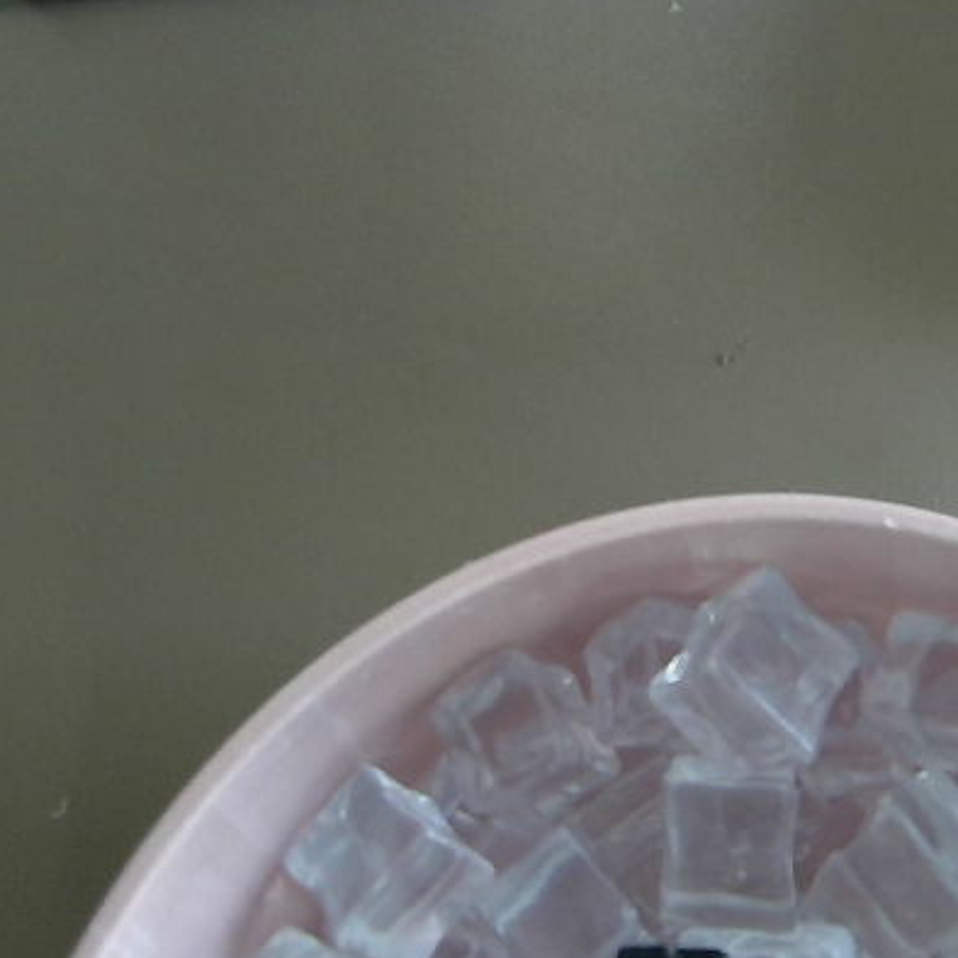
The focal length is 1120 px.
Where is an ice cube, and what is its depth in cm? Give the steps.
Position in the image: (762, 667)
Endpoints: (696, 747), (817, 617)
Apparent size = √((817 − 696)² + (747 − 617)²) = 178 px
Physical size ≈ 2.9 cm
Depth = focal length × physical size / apparent size = 1120 × 2.9 / 178 = 18.2 cm
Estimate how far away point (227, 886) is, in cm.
16.3
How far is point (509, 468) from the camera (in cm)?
25.3
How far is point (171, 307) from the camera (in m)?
0.251
